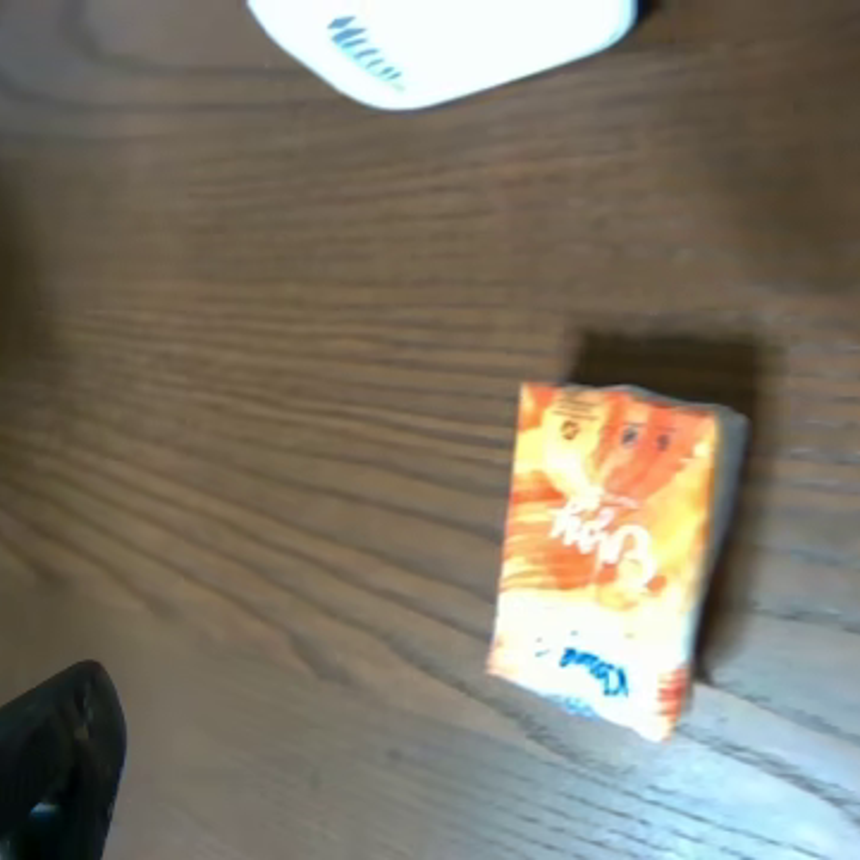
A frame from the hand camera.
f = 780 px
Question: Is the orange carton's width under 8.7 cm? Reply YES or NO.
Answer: YES

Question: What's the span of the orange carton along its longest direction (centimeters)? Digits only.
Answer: 7.3

